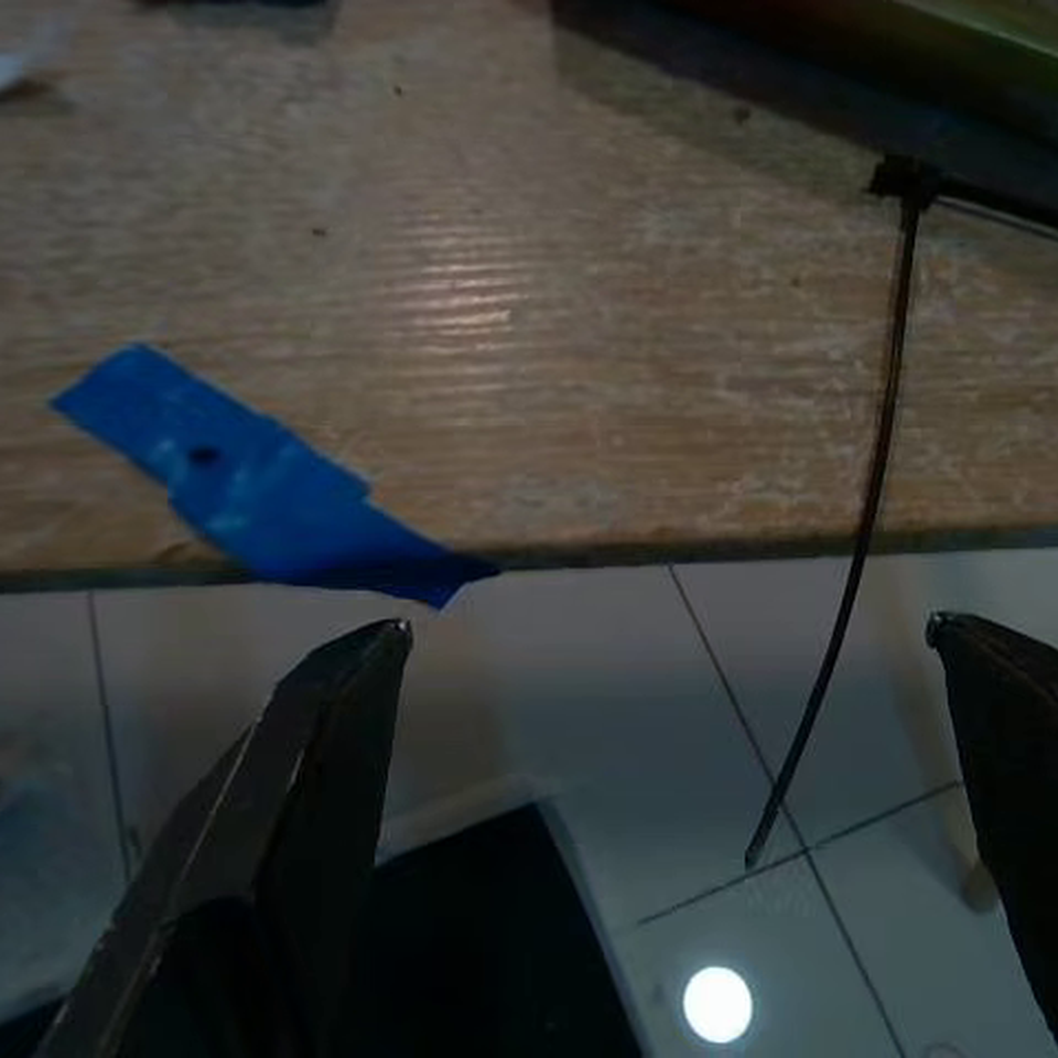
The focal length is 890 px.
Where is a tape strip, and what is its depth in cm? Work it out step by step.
Location: (287, 512)
Opposite edges: (228, 554), (303, 443)
Span in the image = sqrt((303 - 228)^2 + (554 - 443)^2) = 134 px
Real span ≈ 2.2 cm
Distance = focal length * real span / span in the image = 890 * 2.2 / 134 = 14.6 cm
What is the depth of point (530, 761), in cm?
82.7
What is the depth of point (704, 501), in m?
0.138
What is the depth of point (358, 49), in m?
0.191
